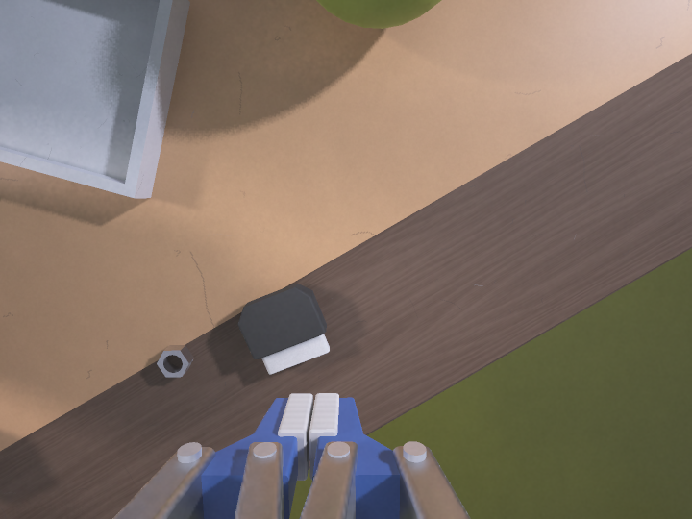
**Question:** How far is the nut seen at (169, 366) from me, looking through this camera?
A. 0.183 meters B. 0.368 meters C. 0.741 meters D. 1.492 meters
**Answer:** A

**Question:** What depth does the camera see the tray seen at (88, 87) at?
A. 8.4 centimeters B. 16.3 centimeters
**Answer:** B

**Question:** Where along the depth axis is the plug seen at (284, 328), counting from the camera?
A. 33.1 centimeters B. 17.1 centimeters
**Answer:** B

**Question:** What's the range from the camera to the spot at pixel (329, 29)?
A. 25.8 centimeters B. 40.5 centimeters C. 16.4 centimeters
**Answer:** C

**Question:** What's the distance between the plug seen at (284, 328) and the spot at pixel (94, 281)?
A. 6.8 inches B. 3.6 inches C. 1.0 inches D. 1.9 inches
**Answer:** B

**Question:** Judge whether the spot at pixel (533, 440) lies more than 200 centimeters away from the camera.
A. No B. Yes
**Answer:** A

